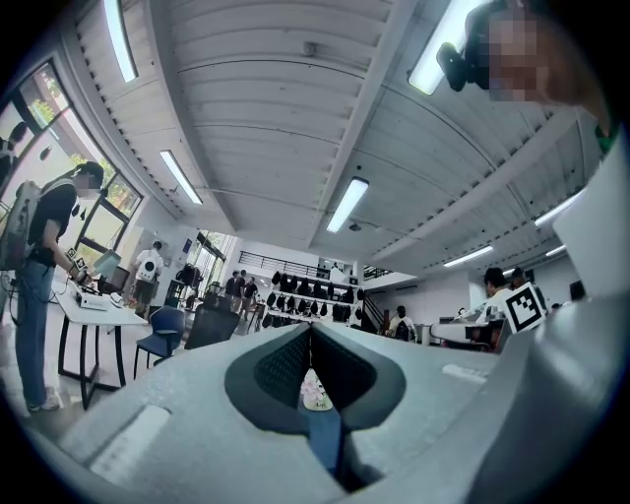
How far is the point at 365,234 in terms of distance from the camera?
3186 millimetres

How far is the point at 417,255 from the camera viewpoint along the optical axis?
360.2 centimetres

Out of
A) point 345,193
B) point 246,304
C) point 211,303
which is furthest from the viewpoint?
point 246,304

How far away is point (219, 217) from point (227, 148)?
2259mm

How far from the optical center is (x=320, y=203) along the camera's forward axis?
2.272 m

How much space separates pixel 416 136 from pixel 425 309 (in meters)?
6.033

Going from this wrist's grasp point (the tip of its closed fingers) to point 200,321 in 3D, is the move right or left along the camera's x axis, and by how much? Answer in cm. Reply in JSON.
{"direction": "left", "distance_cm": 118.7}

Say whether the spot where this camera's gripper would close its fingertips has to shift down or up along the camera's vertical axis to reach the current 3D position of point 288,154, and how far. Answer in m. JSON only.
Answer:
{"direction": "up", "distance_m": 1.260}

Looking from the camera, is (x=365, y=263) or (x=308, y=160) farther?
(x=365, y=263)

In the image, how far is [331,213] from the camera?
2.668 metres

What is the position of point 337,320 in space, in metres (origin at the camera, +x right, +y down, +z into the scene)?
(0.526, 1.498, 2.944)

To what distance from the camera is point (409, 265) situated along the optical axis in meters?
4.272

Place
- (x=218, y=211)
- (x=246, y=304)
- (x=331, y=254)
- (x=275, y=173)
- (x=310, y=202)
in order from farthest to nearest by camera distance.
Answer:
(x=246, y=304) > (x=331, y=254) > (x=218, y=211) > (x=310, y=202) > (x=275, y=173)

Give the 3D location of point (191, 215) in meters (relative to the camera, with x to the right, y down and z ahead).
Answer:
(-3.385, -0.971, 3.451)

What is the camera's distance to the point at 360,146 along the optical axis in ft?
4.736

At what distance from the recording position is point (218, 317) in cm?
133.0

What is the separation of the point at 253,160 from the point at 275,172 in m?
0.349

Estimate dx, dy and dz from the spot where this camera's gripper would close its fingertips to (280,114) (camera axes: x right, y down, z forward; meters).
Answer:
(-0.342, -1.462, 1.106)

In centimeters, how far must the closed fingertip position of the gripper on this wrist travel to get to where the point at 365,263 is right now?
435.2

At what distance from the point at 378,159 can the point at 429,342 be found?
6.279m

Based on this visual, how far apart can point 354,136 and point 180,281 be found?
5.700 m

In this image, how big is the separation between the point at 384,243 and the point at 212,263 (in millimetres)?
6006

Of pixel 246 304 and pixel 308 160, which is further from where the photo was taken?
pixel 246 304

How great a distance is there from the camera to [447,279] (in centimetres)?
425.7

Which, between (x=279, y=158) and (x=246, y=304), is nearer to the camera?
(x=279, y=158)

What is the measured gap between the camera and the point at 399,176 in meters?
1.694

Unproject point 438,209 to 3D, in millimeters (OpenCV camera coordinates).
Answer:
(2116, -680, 2010)
